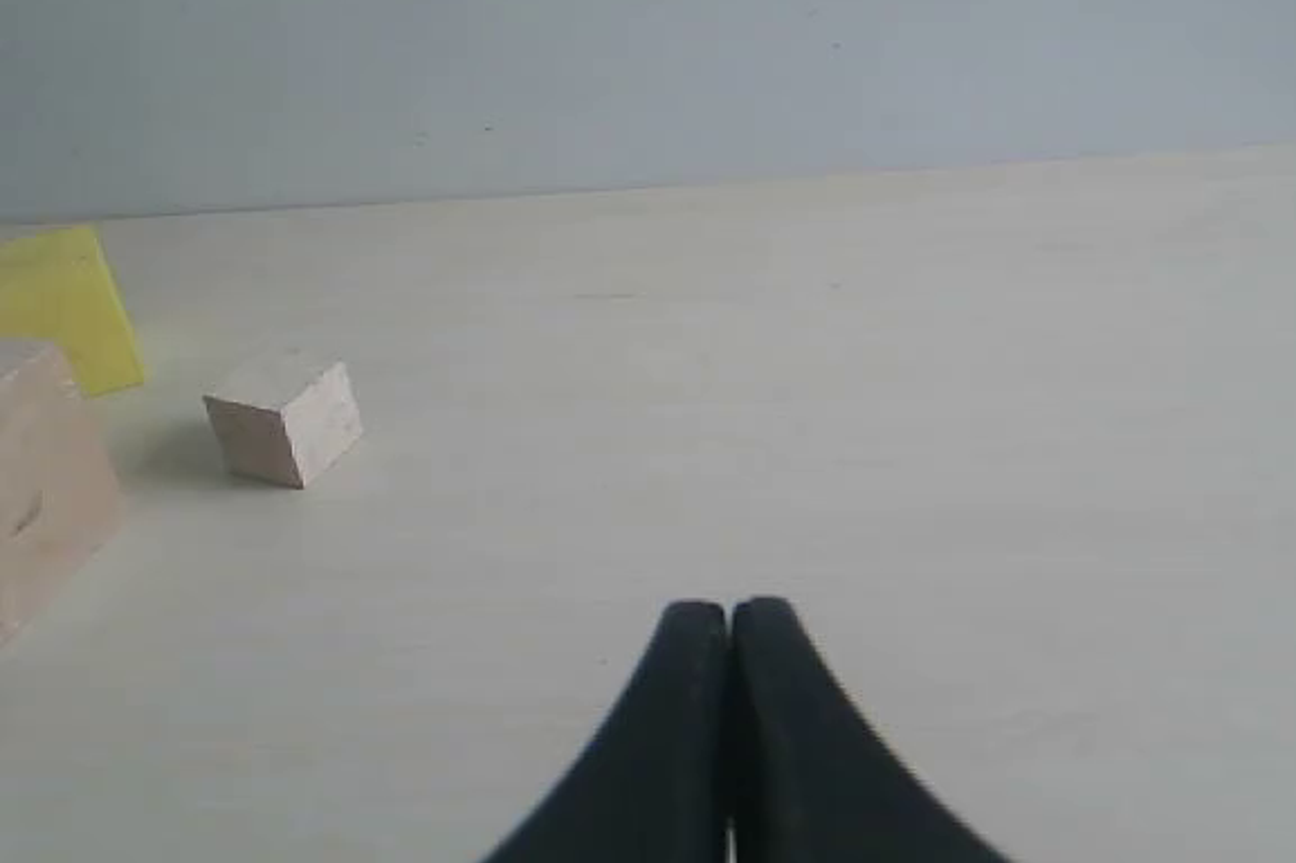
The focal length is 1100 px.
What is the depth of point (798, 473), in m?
0.442
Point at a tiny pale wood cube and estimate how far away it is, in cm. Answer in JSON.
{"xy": [281, 412], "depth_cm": 42.4}
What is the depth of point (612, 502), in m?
0.429
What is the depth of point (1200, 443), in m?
0.448
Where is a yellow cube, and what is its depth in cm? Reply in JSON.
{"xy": [57, 284], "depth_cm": 48.7}
